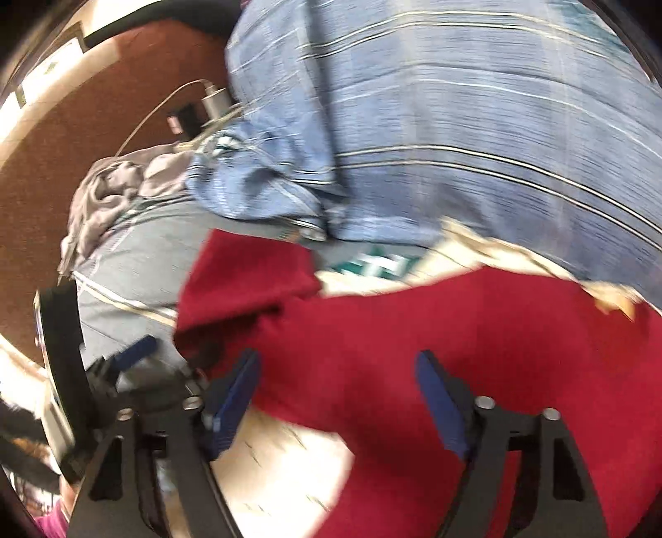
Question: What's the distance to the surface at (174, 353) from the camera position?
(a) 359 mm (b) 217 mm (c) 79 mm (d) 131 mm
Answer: (b) 217 mm

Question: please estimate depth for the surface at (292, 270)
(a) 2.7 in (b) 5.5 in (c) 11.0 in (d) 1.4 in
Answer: (c) 11.0 in

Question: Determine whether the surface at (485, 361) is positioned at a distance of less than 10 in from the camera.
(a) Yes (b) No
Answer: (a) Yes

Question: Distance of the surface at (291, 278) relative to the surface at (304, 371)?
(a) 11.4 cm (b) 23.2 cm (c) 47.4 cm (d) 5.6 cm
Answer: (a) 11.4 cm

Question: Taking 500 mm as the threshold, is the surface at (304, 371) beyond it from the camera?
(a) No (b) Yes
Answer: (a) No

